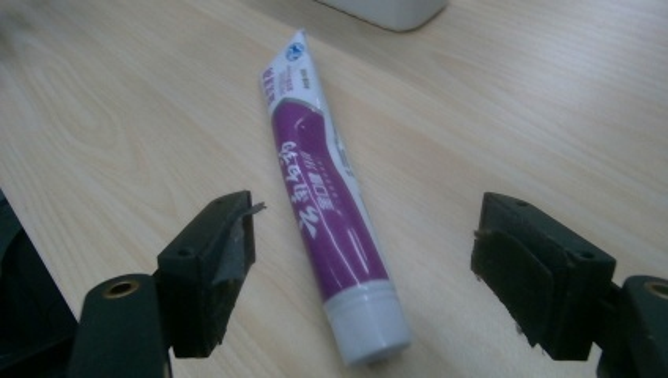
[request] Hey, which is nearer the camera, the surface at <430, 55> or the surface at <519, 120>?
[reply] The surface at <519, 120>
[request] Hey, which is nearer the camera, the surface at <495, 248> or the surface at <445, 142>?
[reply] The surface at <495, 248>
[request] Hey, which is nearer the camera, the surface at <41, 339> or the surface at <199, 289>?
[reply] The surface at <199, 289>
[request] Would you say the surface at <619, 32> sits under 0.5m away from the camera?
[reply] Yes
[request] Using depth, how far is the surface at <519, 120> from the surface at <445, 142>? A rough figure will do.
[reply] 0.05m
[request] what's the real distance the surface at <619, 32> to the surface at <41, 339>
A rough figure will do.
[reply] 0.38m
